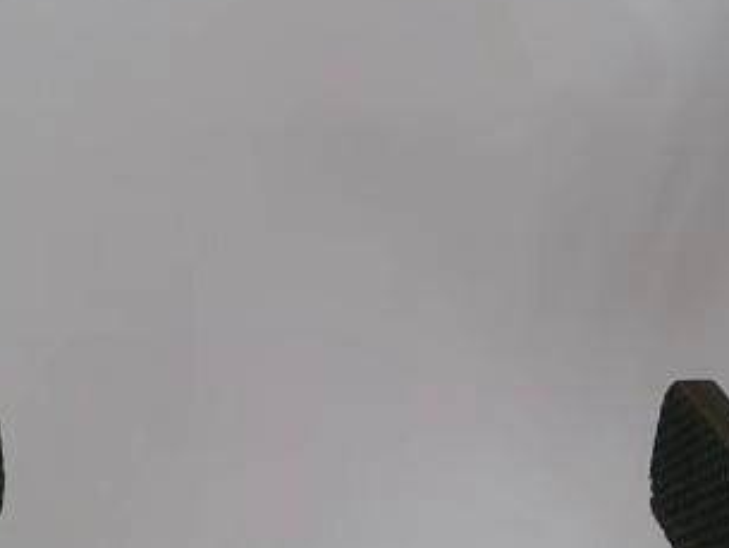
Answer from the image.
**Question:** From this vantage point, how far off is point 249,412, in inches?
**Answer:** 16.1 in

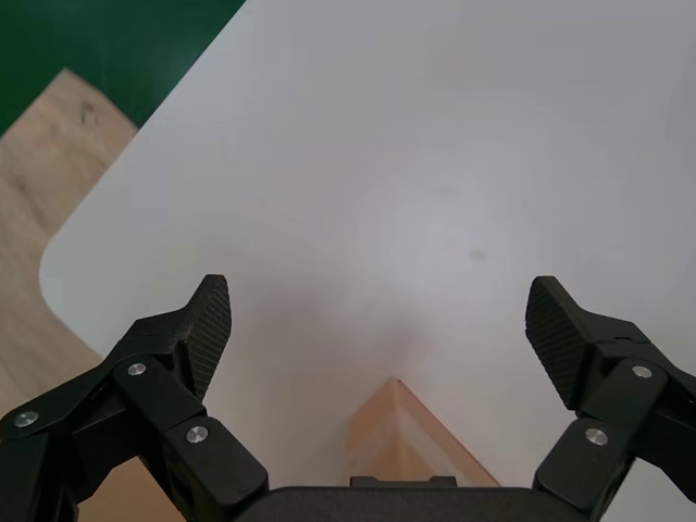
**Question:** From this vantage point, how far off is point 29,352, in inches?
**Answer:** 15.4 in

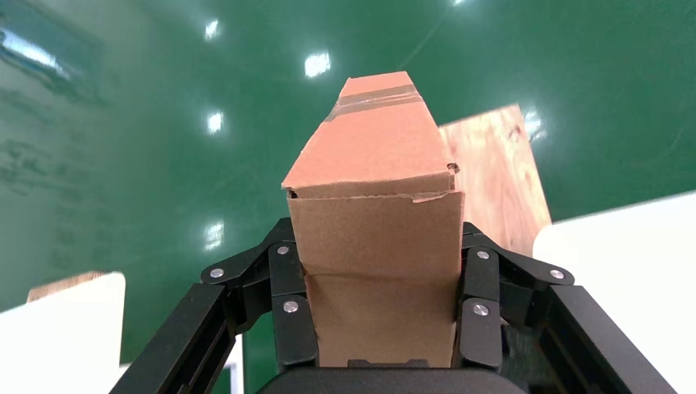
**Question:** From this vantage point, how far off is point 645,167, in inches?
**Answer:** 20.1 in

